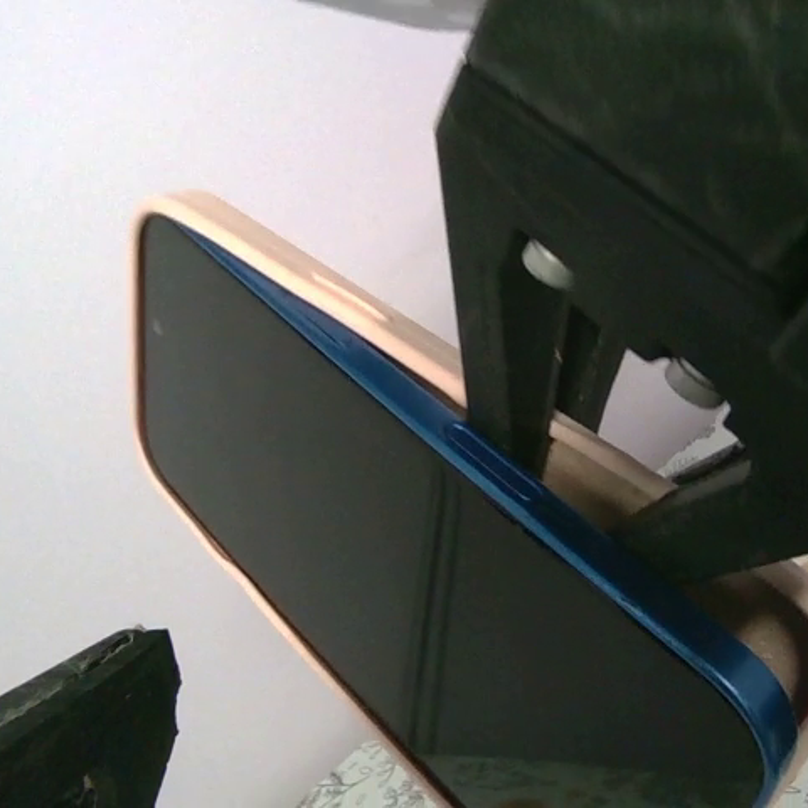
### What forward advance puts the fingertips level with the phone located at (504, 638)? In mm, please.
12 millimeters

